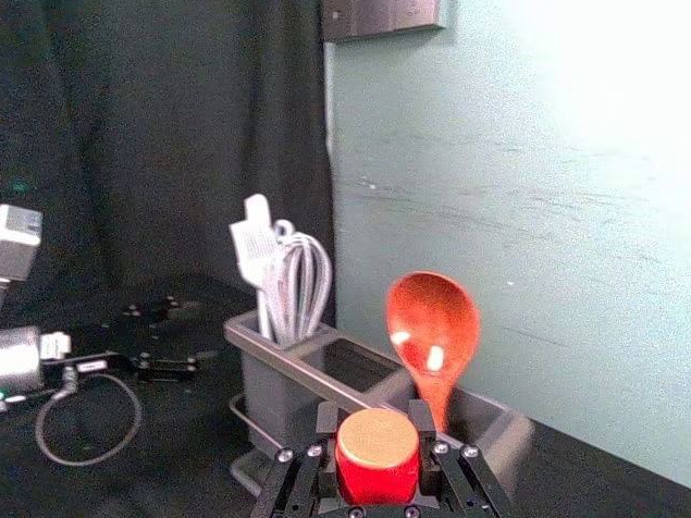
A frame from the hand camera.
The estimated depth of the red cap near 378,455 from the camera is 0.121 m.
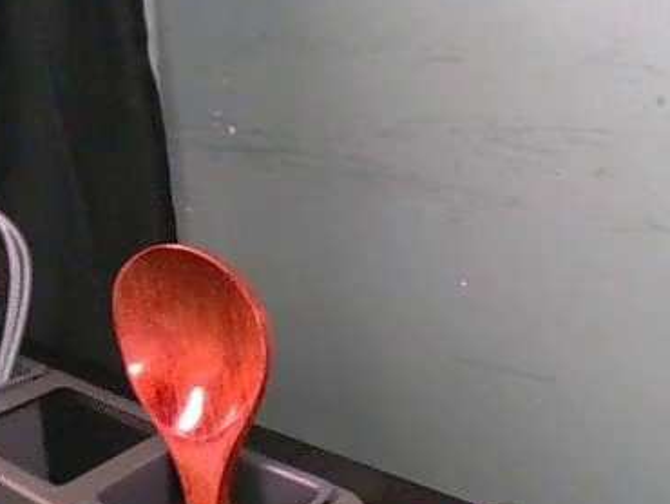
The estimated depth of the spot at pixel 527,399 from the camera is 0.773 m.
